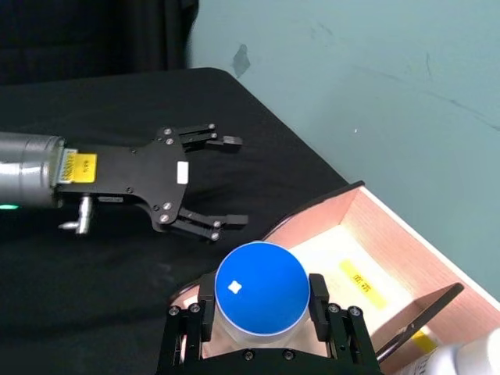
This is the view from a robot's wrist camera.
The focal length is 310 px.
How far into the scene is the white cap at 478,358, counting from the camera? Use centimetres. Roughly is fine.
13 cm
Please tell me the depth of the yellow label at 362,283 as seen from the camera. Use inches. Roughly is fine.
11 in
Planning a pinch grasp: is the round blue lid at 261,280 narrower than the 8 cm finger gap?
yes
